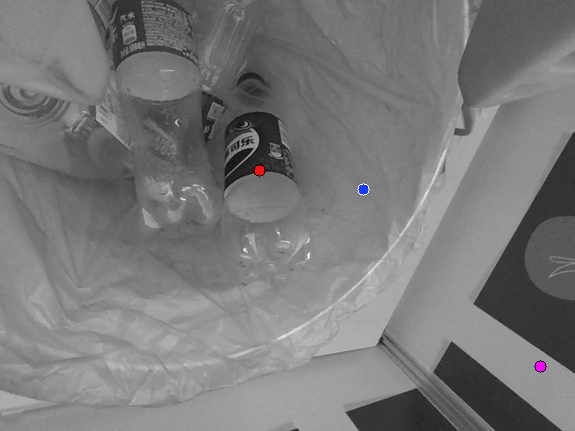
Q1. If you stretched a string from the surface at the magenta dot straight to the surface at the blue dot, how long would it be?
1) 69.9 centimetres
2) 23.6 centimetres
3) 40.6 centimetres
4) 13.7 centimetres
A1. 1) 69.9 centimetres

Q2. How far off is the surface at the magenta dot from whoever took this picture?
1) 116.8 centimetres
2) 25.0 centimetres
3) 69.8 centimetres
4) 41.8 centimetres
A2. 3) 69.8 centimetres

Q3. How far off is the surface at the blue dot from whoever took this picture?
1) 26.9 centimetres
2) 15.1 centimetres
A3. 1) 26.9 centimetres

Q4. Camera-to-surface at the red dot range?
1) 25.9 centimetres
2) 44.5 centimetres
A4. 1) 25.9 centimetres

